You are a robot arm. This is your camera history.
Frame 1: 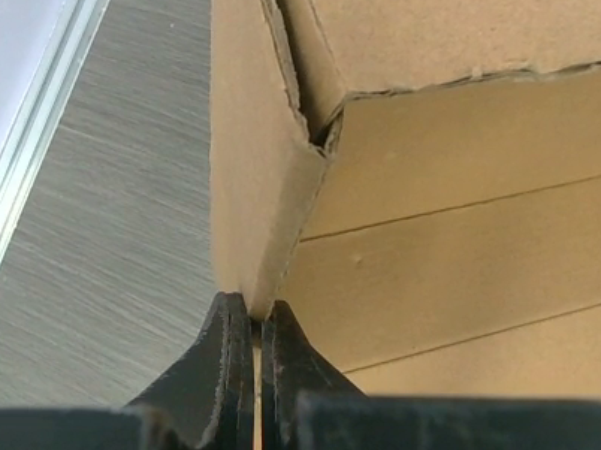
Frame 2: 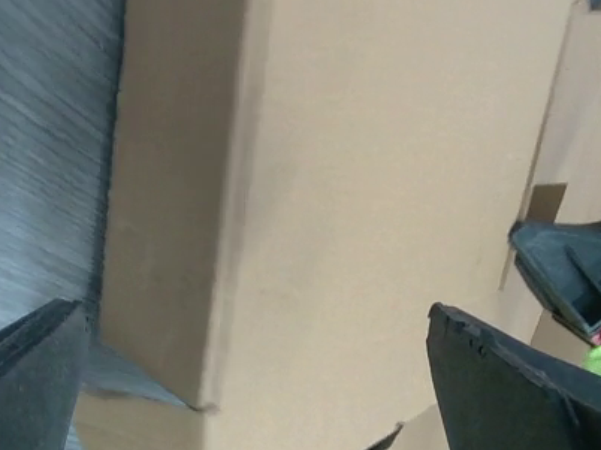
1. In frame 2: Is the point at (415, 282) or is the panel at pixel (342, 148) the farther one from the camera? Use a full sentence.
Of the two, the point at (415, 282) and the panel at pixel (342, 148), the farther is the point at (415, 282).
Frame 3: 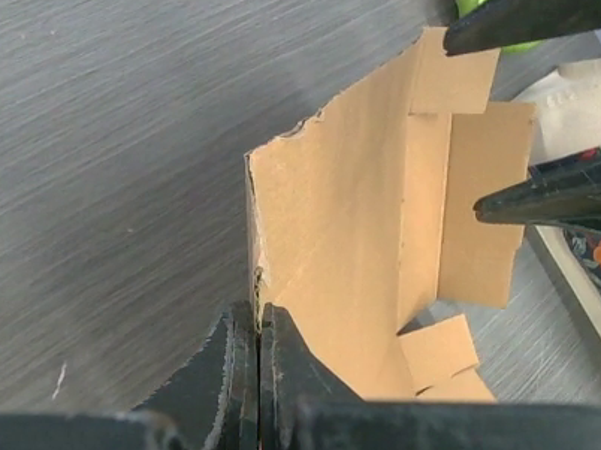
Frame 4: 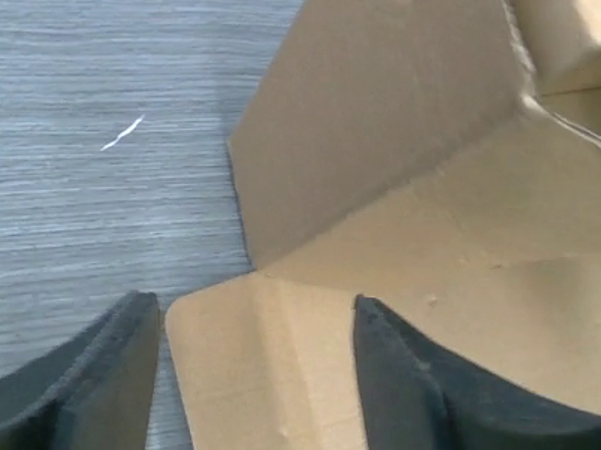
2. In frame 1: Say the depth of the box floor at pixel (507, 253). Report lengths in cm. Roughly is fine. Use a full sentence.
Measured from the camera, the box floor at pixel (507, 253) is 27 centimetres away.
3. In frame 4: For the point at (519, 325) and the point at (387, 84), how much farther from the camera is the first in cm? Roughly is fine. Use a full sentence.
Depth-wise, the point at (519, 325) exceeds the point at (387, 84) by 14 centimetres.
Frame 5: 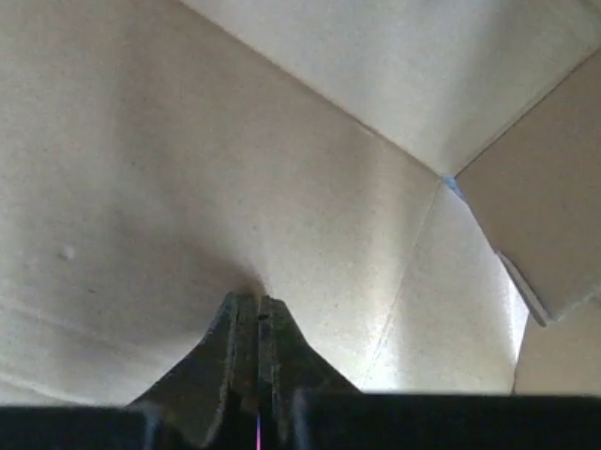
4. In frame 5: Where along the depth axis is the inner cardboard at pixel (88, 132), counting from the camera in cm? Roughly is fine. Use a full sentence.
Seen from the camera, the inner cardboard at pixel (88, 132) lies at a depth of 12 centimetres.
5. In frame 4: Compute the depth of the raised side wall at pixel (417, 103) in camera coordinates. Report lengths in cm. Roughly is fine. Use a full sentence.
Relative to the camera, the raised side wall at pixel (417, 103) sits at a depth of 13 centimetres.
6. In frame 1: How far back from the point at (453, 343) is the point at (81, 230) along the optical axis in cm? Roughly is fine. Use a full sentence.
The distance from the camera to the point at (81, 230) exceeds that to the point at (453, 343) by 14 centimetres.
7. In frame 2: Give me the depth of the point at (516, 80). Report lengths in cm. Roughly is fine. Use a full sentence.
The estimated depth of the point at (516, 80) from the camera is 31 centimetres.
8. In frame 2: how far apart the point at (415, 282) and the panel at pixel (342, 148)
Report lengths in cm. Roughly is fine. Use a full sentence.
The actual distance between the point at (415, 282) and the panel at pixel (342, 148) is close to 10 centimetres.
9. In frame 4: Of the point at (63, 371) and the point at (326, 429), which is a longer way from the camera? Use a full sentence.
As for the point at (63, 371) and the point at (326, 429), the farther away is the point at (326, 429).
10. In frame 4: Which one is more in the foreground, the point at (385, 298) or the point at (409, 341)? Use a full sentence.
The nearer to the camera, of the point at (385, 298) and the point at (409, 341), is the point at (409, 341).
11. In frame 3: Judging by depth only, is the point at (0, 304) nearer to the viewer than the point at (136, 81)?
Yes
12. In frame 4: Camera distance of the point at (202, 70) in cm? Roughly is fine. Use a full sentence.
The point at (202, 70) appears at a camera distance of 28 centimetres.
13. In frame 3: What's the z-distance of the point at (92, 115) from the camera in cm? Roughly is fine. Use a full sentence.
The point at (92, 115) lies at roughly 42 centimetres from the camera.
